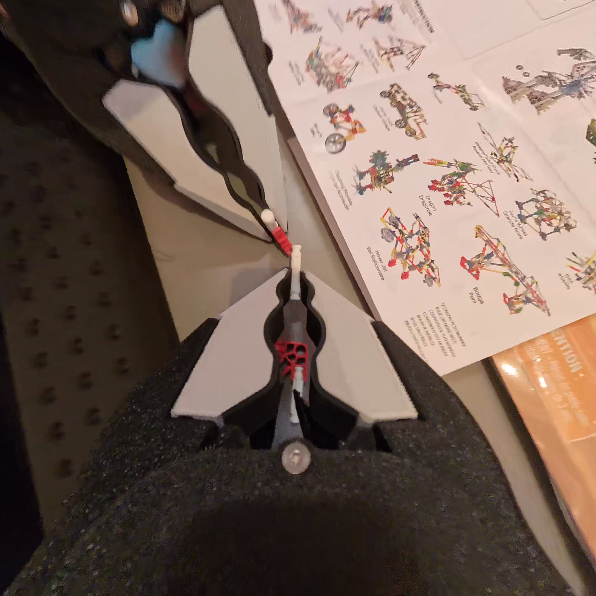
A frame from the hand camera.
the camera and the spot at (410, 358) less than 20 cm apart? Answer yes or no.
Yes
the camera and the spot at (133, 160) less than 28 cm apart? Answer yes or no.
Yes
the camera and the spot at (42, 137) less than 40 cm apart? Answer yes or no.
Yes
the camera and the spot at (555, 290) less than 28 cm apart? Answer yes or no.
Yes
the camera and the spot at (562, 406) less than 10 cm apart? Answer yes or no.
No
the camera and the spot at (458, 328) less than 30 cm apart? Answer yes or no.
Yes
